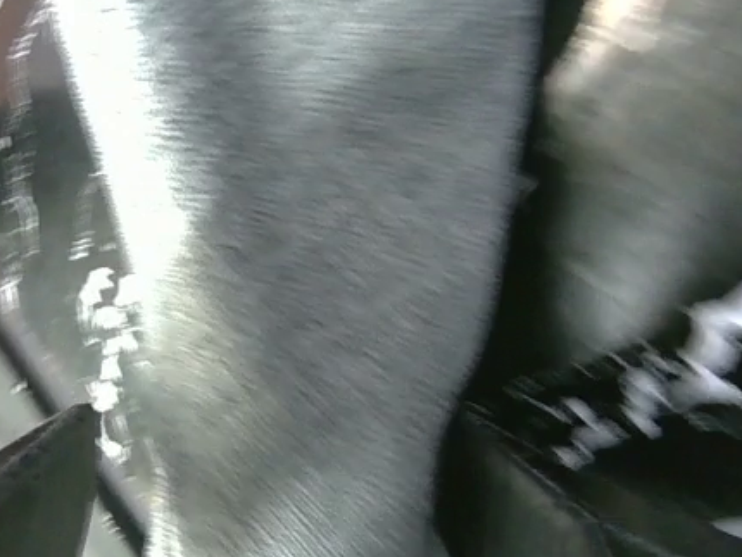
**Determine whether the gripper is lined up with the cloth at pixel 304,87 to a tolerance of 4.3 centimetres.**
Nope.

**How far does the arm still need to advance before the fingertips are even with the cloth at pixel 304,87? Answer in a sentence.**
Projected onto the approach axis, the distance from the fingertips to the cloth at pixel 304,87 comes to 21 millimetres.

